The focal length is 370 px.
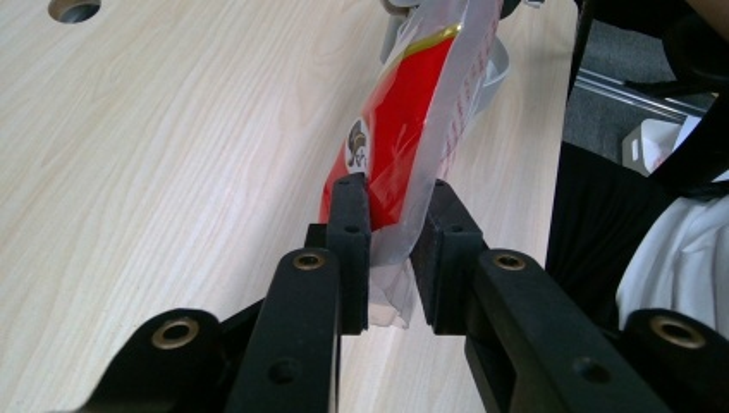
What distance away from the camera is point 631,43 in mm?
1329

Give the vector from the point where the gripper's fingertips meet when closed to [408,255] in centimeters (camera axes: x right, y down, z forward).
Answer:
(0.3, 1.2, -0.6)

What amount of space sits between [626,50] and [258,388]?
66.21 inches

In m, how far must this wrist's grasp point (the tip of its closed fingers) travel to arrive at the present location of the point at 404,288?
0.025

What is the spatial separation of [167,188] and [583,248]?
16.73 inches

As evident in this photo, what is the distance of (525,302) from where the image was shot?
0.065 metres

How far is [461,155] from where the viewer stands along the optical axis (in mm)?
351

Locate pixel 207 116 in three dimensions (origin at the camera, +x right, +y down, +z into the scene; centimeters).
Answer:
(-14.5, -8.4, 34.4)

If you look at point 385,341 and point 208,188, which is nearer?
point 385,341

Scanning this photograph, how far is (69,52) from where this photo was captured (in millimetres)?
358

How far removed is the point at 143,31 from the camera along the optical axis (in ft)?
1.234

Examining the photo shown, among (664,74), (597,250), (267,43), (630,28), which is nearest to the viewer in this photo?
(267,43)

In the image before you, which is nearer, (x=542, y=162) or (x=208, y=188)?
(x=208, y=188)

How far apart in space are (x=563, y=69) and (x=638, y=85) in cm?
110.2

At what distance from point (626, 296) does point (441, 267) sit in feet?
1.278

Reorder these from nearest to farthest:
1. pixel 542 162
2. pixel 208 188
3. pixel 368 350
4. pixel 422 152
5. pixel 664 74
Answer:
pixel 422 152 → pixel 368 350 → pixel 208 188 → pixel 542 162 → pixel 664 74

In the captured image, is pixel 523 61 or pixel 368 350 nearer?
pixel 368 350

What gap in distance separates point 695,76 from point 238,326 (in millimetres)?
465

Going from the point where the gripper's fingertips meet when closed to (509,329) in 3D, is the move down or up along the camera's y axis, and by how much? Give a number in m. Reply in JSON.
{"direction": "down", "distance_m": 0.019}

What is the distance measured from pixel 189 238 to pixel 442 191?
25.1 centimetres

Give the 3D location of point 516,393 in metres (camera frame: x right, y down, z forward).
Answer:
(0.024, 0.030, 0.060)

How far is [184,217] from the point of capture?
0.304 m

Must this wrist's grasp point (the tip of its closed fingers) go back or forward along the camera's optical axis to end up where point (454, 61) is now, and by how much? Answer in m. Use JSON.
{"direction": "back", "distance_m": 0.019}

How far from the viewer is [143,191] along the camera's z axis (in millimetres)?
310

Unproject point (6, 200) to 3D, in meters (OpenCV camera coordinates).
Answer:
(-0.286, -0.005, 0.296)

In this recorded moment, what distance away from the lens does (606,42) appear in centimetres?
131.9

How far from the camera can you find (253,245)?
30.1 cm
